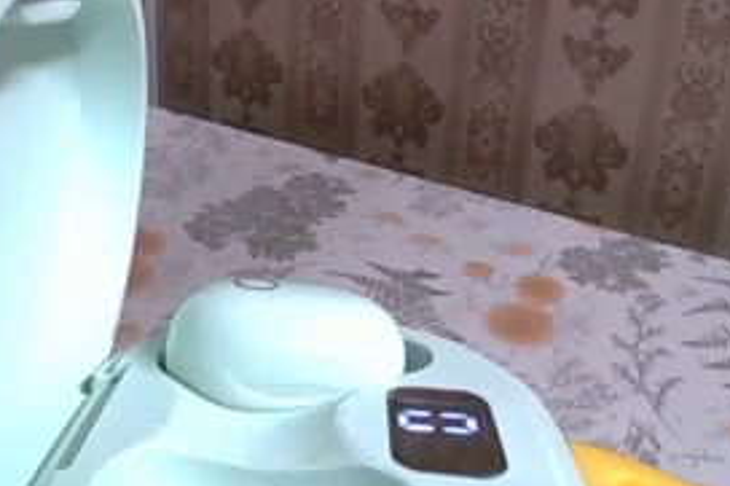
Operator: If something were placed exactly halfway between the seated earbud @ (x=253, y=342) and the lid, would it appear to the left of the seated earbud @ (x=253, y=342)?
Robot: Yes.
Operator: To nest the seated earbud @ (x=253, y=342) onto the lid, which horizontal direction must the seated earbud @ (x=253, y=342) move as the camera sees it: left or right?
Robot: Left.
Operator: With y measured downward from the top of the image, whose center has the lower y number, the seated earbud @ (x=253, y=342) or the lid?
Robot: The lid.
